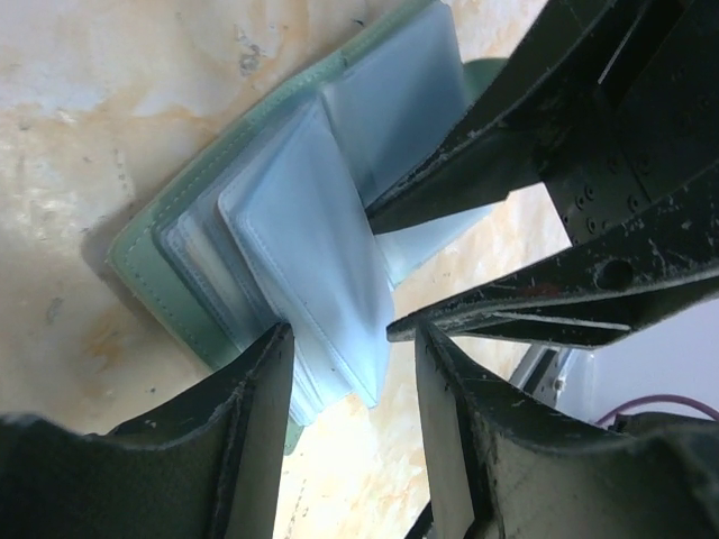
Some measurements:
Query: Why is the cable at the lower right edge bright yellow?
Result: It isn't yellow; it's reddish-purple.
Query: Find the depth of the point near [296, 225].
Result: 14 cm
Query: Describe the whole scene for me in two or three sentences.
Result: A flat, folded-looking item with stitched edges, pale blue on top with a green border, lies on a mottled surface. Black gripper parts reach in from the upper right and along the bottom, with pointed tips close to the item. A thin reddish-purple cable shows at the lower right.
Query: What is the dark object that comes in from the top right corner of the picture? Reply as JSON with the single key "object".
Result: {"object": "black gripper jaws"}
